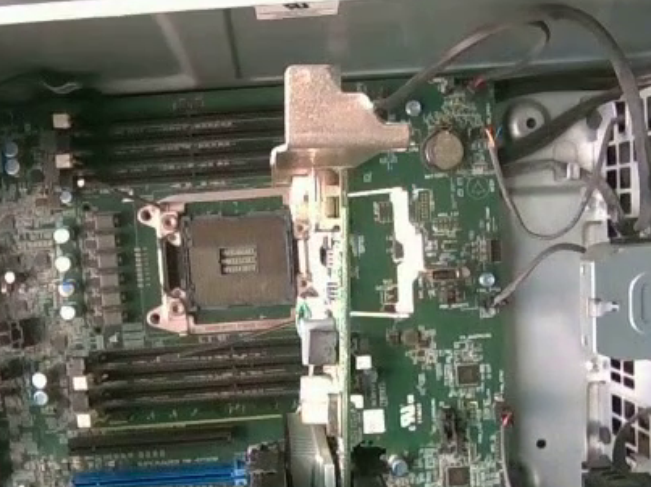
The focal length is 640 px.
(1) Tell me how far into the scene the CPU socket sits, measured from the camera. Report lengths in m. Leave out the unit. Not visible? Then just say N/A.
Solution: 0.340
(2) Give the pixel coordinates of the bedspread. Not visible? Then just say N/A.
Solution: N/A
